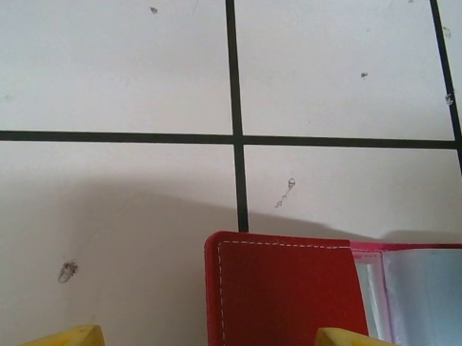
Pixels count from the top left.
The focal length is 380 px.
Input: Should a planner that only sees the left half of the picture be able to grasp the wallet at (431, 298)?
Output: No
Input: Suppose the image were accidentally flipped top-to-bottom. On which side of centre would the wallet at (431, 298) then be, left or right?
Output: Right
